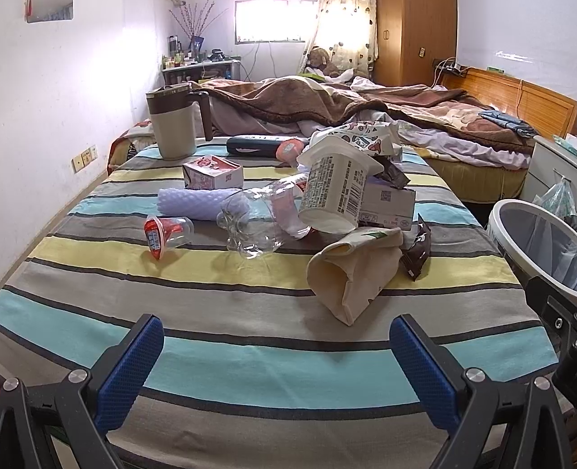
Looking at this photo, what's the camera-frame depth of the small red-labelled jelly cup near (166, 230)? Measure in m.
0.242 metres
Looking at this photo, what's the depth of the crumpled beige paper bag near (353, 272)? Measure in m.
0.200 metres
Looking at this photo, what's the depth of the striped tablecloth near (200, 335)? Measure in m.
0.183 metres
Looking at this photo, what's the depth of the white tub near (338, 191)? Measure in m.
0.207 metres
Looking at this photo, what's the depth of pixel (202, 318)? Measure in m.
0.196 metres
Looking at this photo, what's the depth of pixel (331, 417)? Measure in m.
0.137 metres
